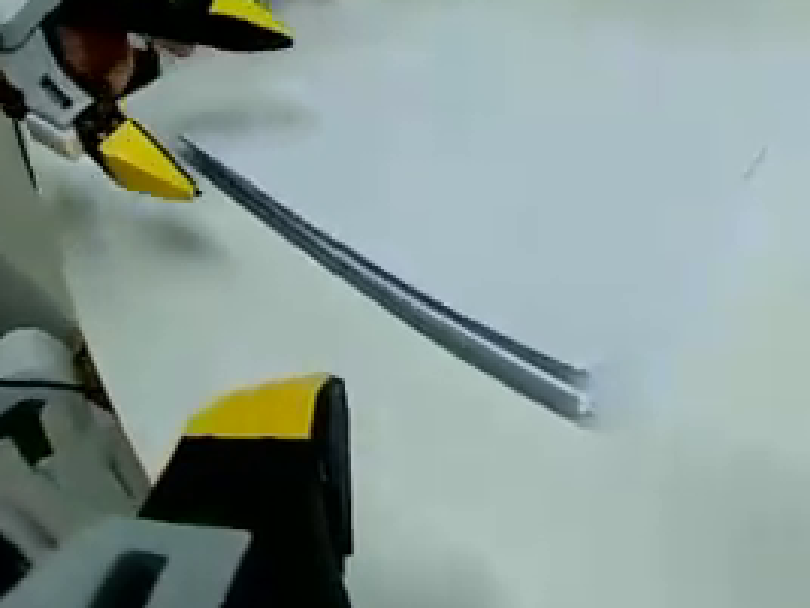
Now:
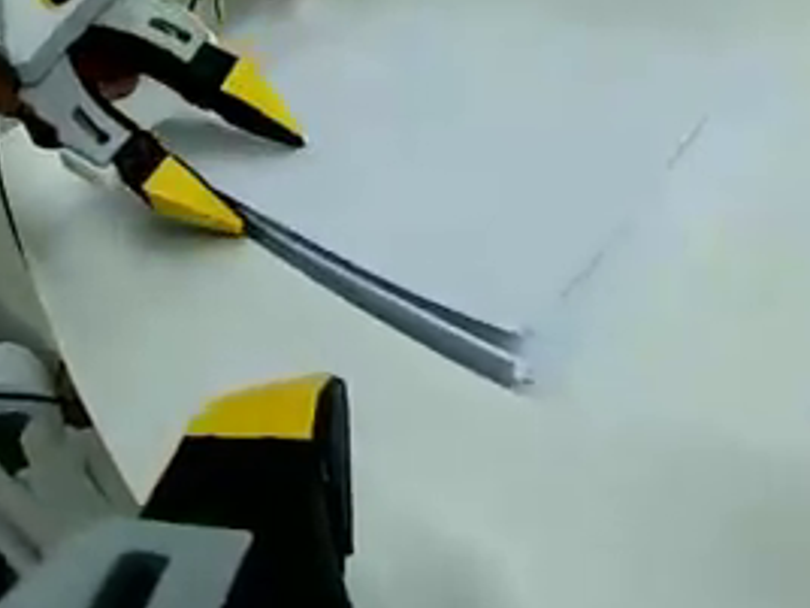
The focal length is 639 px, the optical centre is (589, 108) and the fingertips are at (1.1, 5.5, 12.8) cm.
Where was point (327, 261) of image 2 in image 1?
[345, 257]
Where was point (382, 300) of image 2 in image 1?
[400, 301]
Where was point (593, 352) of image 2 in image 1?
[630, 370]
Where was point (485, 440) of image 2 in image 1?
[501, 450]
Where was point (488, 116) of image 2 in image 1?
[534, 119]
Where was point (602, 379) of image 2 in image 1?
[634, 396]
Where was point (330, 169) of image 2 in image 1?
[365, 164]
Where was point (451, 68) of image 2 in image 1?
[496, 65]
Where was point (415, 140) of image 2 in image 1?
[456, 140]
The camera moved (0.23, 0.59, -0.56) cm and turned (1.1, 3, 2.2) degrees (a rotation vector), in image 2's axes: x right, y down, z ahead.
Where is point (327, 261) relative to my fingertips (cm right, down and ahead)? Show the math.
Same point in image 1: (345, 257)
Lens distortion: significant, but it mostly cancels in the depth
With the camera's turn undone = (345, 257) rotated by (-1.1, -3, -2.2) degrees = (311, 284)
Disparity in y = 284 - 261 = 23 px
Pixels from centre = 284 - 108 = 176 px
Depth = (focal length × move down - pixels from centre × move ahead) / disparity = (639 × 0.59 - 176 × (-0.56)) / 23 = (377.01 - (-98.56)) / 23 = 475.57 / 23 = 20.7 cm
Right of the camera ≈ -9.2 cm
Down from the camera ≈ 5.4 cm
Offset = (right, down, depth) - fingertips = (-9.2, 5.4, 20.7) - (1.1, 5.5, 12.8) = (-10.3, -0.1, 7.9) cm
Would the fingertips close on that exact spot? no
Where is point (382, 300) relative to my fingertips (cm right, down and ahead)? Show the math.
Same point in image 1: (400, 301)
Lens distortion: significant, but it mostly cancels in the depth
With the camera's turn undone = (400, 301) rotated by (-1.1, -3, -2.2) degrees = (370, 326)
Disparity in y = 326 - 300 = 26 px
Pixels from centre = 326 - 108 = 218 px
Depth = (focal length × move down - pixels from centre × move ahead) / disparity = (639 × 0.59 - 218 × (-0.56)) / 26 = (377.01 - (-122.08)) / 26 = 499.09 / 26 = 19.2 cm
Right of the camera ≈ -6.7 cm
Down from the camera ≈ 6.2 cm
Offset = (right, down, depth) - fingertips = (-6.7, 6.2, 19.2) - (1.1, 5.5, 12.8) = (-7.8, 0.7, 6.4) cm
Would the fingertips close on that exact spot? no
